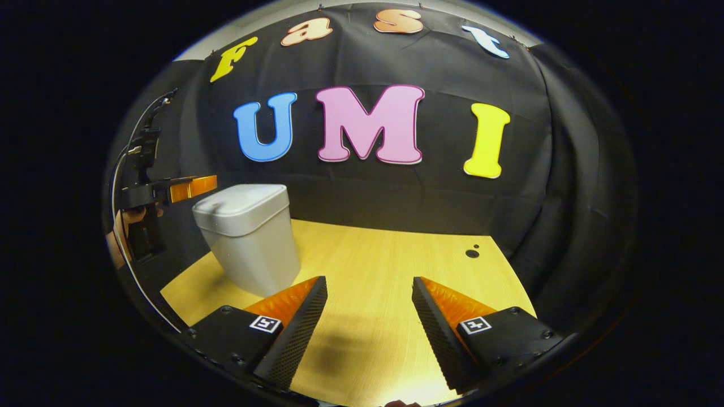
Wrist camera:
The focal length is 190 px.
[INFO] farther of pixel (242, 297) and pixel (384, 236): pixel (384, 236)
[INFO] less depth (pixel (271, 319) vs pixel (479, 93)): pixel (271, 319)
[INFO] pixel (382, 307) camera depth (centimetres): 39.3
[INFO] pixel (279, 116) camera distance (centimetres): 51.3
[INFO] depth to pixel (256, 280) (centimetres): 34.2
[INFO] measured distance pixel (279, 116) to pixel (384, 236) (centimetres): 66.0
[INFO] true distance pixel (256, 280) to pixel (479, 93) (centimetres): 87.6
